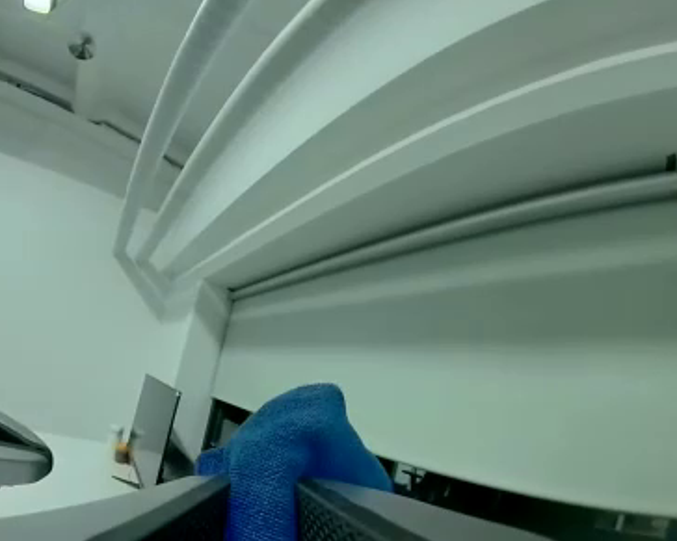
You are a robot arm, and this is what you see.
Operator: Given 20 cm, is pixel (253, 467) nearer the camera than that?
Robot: Yes.
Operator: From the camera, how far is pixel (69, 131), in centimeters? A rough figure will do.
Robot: 173 cm.
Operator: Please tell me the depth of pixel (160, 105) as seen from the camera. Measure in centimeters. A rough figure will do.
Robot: 74 cm.
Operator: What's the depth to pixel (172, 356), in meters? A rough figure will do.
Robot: 1.35 m.
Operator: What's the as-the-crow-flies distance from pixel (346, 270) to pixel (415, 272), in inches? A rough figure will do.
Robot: 10 in.
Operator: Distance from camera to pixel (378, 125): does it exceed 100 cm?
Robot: No.
